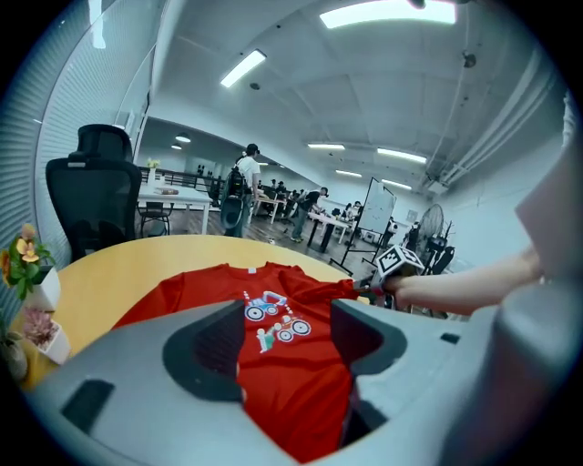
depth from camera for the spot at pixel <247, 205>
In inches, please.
roughly 76.0 in
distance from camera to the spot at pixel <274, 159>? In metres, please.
roughly 4.356 m
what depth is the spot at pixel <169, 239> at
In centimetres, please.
roughly 43.2 cm
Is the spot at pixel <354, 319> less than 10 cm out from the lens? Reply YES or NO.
YES
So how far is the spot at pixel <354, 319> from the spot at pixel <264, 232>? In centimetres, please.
roughly 329.8 cm
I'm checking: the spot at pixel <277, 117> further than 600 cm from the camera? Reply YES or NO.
NO
